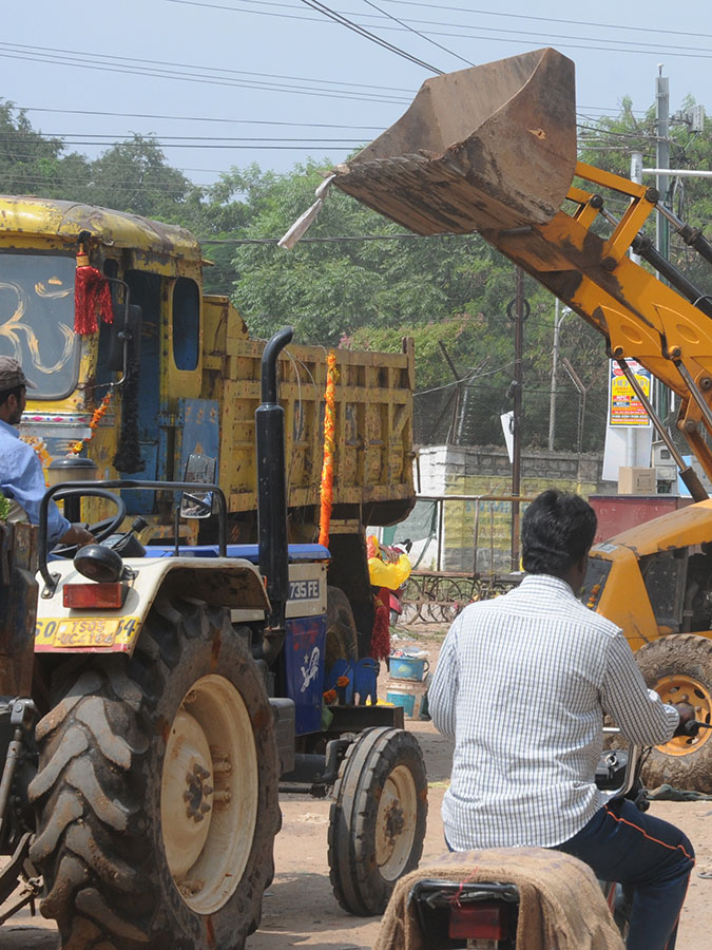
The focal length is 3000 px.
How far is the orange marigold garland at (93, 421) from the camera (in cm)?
1614.1
